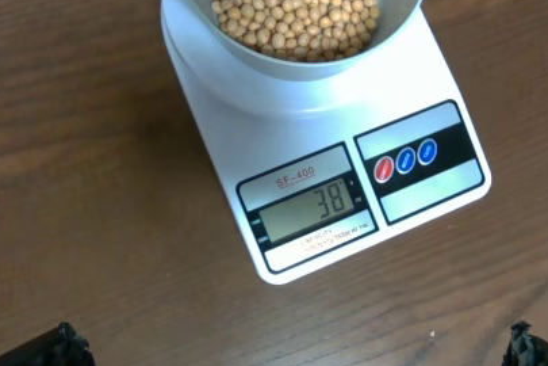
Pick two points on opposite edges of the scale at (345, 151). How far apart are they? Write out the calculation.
Physical span ≈ 15.1 cm
Opposite edges: (200, 133), (433, 38)
Apparent span = sqrt((433 - 200)^2 + (133 - 38)^2) = 252 px
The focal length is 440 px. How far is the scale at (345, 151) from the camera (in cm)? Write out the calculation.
Depth = focal length * physical span / apparent span = 440 * 15.1 / 252 = 26.4 cm
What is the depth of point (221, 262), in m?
0.259
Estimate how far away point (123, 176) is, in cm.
26.1
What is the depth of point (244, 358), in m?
0.253
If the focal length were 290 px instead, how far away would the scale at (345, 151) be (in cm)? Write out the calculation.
Depth = focal length * physical span / apparent span = 290 * 15.1 / 252 = 17.4 cm
